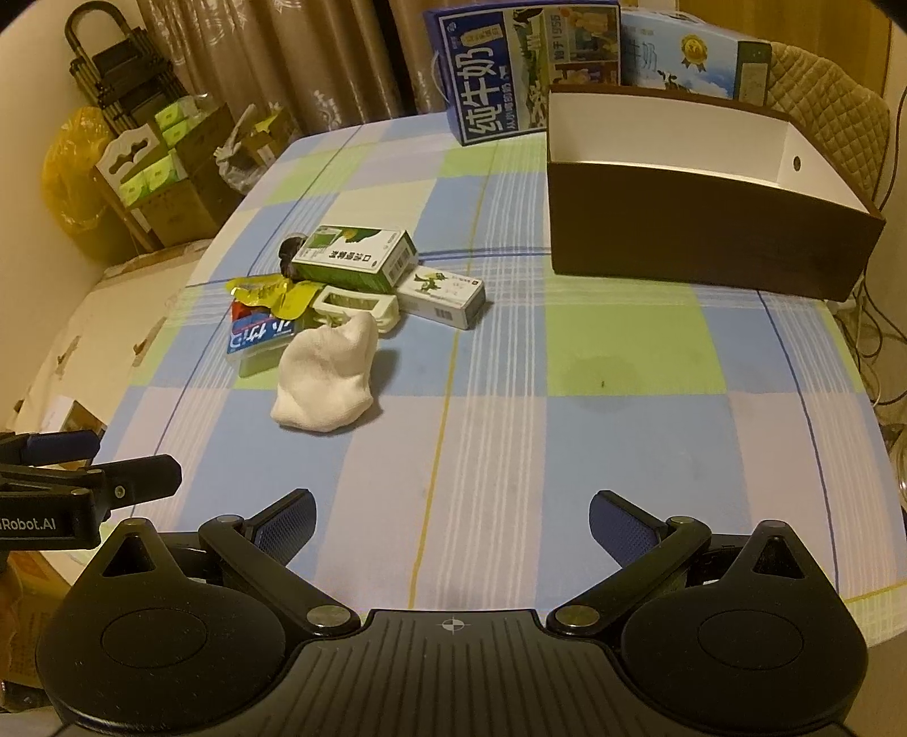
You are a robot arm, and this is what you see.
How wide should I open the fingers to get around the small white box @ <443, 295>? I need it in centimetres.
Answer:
approximately 4.6cm
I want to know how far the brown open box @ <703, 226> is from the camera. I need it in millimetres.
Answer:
approximately 300mm
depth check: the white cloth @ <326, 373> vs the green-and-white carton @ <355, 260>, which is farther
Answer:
the green-and-white carton
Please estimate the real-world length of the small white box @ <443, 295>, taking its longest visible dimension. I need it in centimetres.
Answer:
approximately 8.0cm
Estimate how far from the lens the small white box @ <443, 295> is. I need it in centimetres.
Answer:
approximately 35.9cm
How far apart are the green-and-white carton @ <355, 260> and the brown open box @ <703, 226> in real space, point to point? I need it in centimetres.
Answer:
approximately 31.1cm
